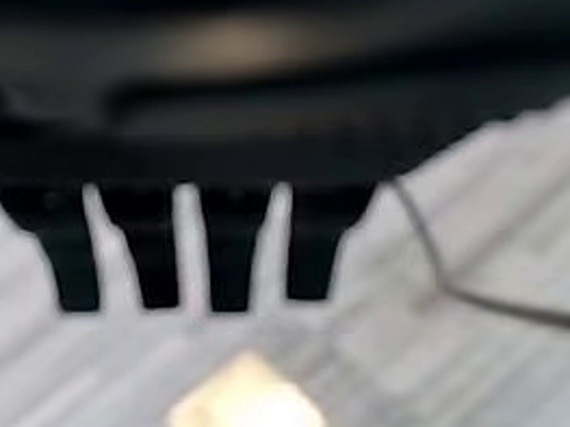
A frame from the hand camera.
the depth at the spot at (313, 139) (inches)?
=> around 2.9 inches
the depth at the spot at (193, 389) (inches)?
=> around 26.7 inches
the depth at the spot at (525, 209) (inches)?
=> around 30.4 inches
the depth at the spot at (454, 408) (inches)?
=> around 25.6 inches
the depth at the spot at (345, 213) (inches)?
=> around 4.4 inches
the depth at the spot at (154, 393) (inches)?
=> around 26.8 inches
